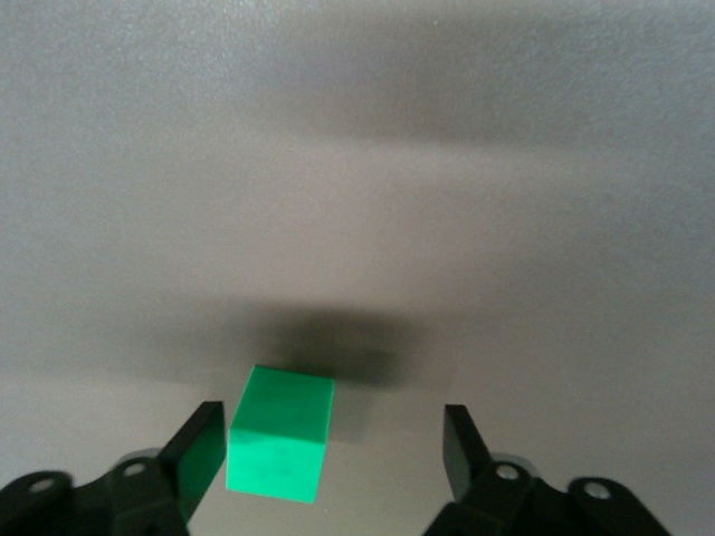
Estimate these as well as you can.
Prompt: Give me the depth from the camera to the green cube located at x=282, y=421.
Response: approx. 15.4 cm

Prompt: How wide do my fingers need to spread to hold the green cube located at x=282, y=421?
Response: approx. 3.3 cm

